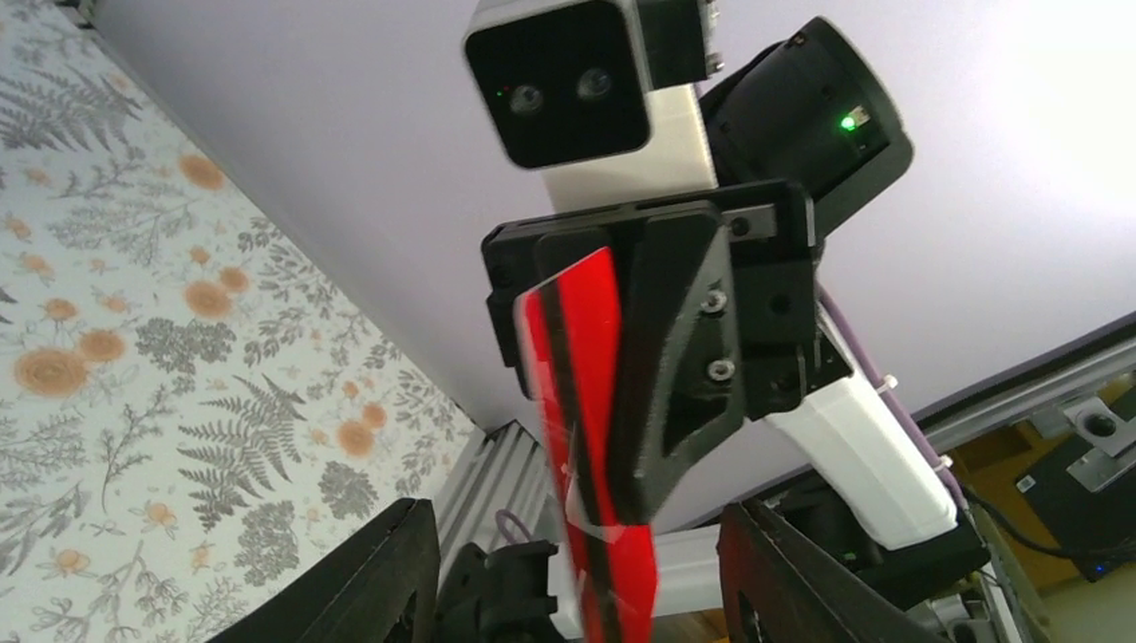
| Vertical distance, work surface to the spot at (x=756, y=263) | 46.1 cm. |
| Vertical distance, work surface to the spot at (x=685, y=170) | 46.0 cm. |
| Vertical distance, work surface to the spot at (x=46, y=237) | 0.0 cm. |
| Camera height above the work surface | 48.6 cm. |
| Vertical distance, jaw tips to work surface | 42.8 cm. |
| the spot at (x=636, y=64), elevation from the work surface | 47.0 cm. |
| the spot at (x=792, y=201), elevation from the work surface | 47.9 cm. |
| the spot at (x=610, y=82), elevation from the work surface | 46.2 cm. |
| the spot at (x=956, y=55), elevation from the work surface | 64.4 cm. |
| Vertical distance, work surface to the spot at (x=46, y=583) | 0.0 cm. |
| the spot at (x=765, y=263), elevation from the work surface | 46.3 cm. |
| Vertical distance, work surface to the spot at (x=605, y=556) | 42.1 cm. |
